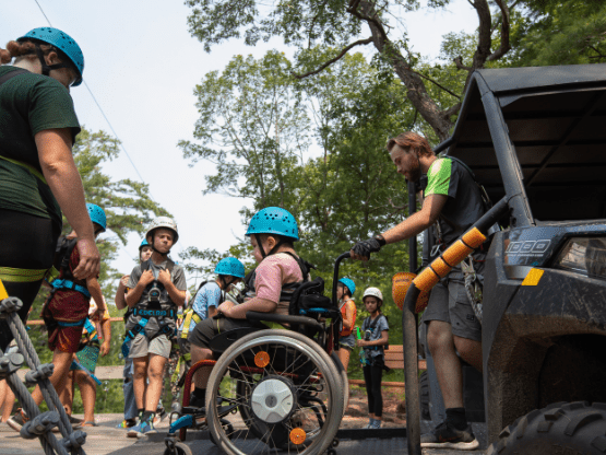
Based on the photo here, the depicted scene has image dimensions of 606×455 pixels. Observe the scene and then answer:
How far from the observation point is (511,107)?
2670 millimetres

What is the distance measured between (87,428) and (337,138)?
46.8 ft

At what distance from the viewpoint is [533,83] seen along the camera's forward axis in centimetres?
240

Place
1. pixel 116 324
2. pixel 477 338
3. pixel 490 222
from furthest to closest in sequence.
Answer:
pixel 116 324 → pixel 477 338 → pixel 490 222

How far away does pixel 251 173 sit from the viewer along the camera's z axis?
26.7 meters

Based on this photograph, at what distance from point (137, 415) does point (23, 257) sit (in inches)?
175

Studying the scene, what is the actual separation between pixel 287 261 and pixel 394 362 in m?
8.73

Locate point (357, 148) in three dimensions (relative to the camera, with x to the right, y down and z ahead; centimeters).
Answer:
(187, -270, 1948)

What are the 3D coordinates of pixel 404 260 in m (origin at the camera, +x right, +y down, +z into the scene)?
(3.50, 1.15, 19.50)

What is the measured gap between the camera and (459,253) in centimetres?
234

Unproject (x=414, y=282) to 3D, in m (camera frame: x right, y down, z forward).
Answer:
(0.48, 0.24, 2.46)

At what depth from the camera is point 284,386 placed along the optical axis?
3188 millimetres

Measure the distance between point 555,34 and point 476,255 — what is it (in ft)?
23.6

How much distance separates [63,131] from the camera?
2.35 metres

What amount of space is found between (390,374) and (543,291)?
1401cm

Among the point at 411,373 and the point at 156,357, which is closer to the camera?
the point at 411,373

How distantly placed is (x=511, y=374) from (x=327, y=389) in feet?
4.71

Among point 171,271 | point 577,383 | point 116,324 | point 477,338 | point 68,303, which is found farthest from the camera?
point 116,324

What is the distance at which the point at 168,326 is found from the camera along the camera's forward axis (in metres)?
6.06

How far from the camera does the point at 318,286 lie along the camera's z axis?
3651mm

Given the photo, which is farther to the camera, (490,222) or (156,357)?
(156,357)

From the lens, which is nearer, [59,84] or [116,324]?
[59,84]

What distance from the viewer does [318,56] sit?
653 inches
